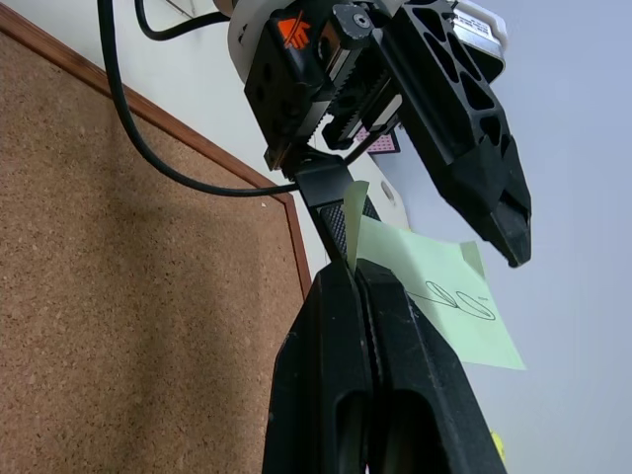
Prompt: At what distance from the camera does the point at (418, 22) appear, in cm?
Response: 11.2 cm

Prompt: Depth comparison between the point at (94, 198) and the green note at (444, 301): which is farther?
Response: The point at (94, 198)

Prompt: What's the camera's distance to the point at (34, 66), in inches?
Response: 7.8 in

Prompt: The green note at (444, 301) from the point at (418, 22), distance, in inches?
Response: 3.2 in

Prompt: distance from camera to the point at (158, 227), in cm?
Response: 22.3 cm

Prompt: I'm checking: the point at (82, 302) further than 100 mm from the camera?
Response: Yes

